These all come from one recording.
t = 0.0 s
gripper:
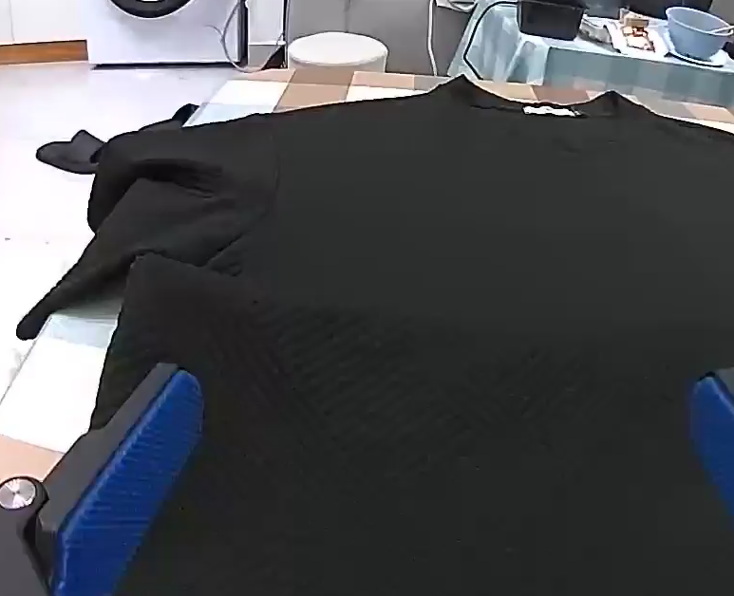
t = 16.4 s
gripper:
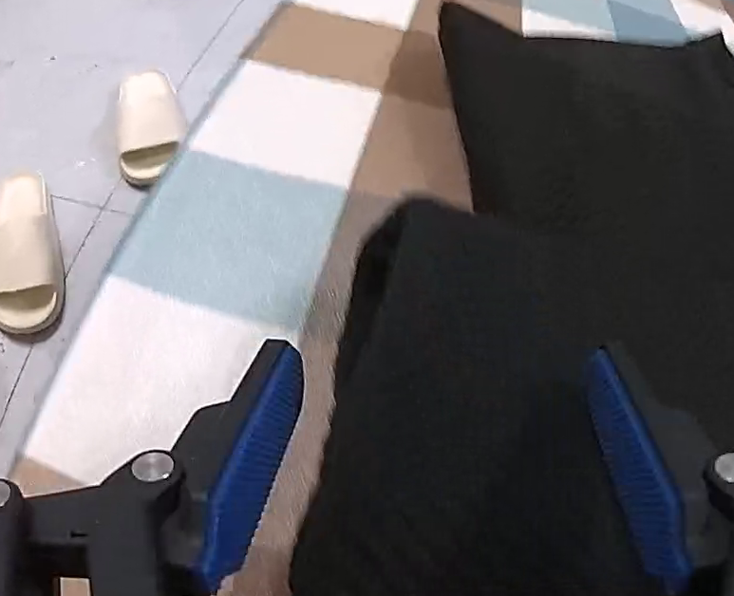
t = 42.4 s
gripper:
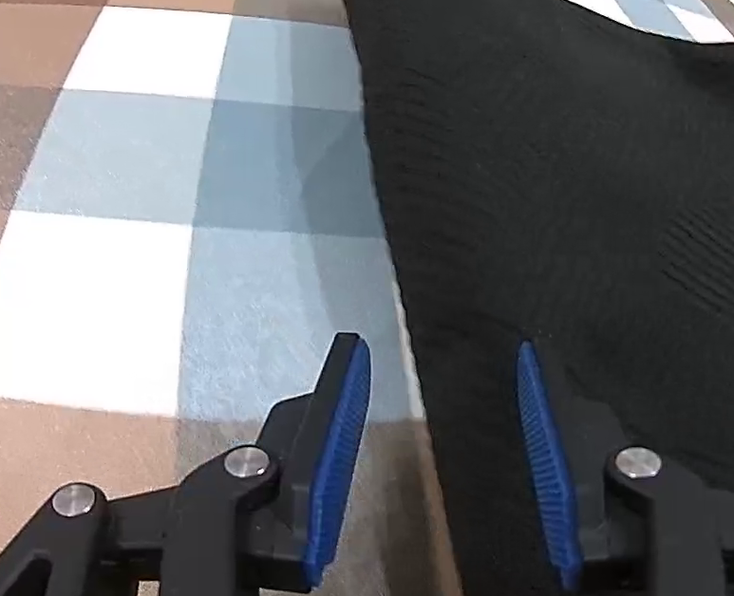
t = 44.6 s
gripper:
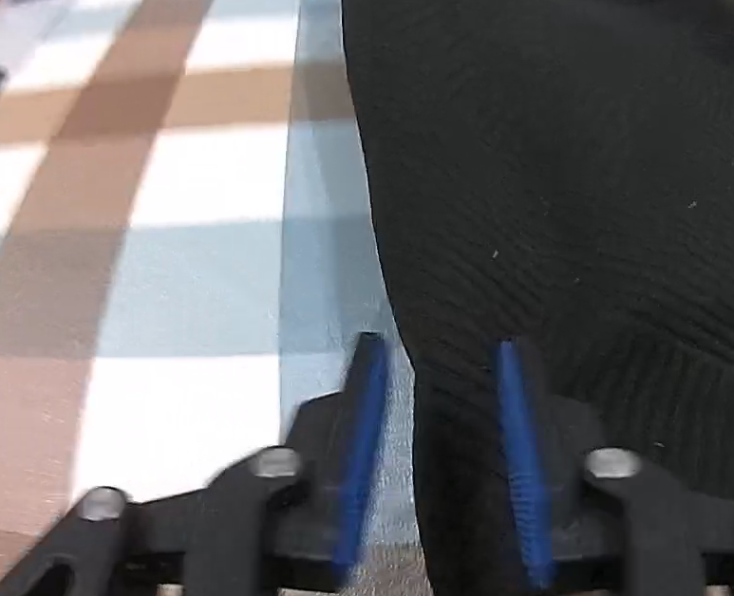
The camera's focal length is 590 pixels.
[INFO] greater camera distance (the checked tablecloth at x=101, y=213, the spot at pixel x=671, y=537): The checked tablecloth at x=101, y=213.
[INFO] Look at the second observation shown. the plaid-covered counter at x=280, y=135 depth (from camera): 0.264 m.
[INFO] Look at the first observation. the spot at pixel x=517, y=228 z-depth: 0.445 m.
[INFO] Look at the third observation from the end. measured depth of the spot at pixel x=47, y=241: 0.794 m.
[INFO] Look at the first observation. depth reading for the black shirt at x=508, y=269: 0.402 m.
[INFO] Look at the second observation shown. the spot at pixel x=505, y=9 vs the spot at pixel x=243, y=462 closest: The spot at pixel x=243, y=462.
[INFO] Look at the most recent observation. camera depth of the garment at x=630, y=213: 0.226 m.
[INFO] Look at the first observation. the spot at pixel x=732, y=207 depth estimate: 0.495 m.
